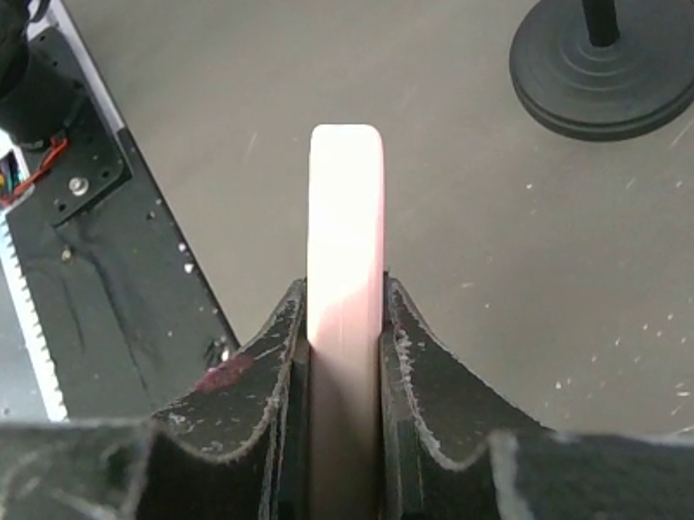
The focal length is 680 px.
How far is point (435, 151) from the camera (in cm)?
41.6
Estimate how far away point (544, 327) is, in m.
0.350
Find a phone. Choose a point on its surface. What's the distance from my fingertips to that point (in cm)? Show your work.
Where the fingertips would meet: at (350, 291), depth: about 14.9 cm
Phone: at (346, 246), depth: about 10.6 cm
Forward = object depth - fingertip depth = 10.6 - 14.9 = -4.3 cm
Right of the fingertips: about 0.0 cm
Down from the fingertips: about -1.3 cm
Distance = sqrt(forward^2 + right^2 + down^2) = sqrt((-4.3)^2 + 0.0^2 + (-1.3)^2) = 4.5 cm
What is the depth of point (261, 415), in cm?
7.7
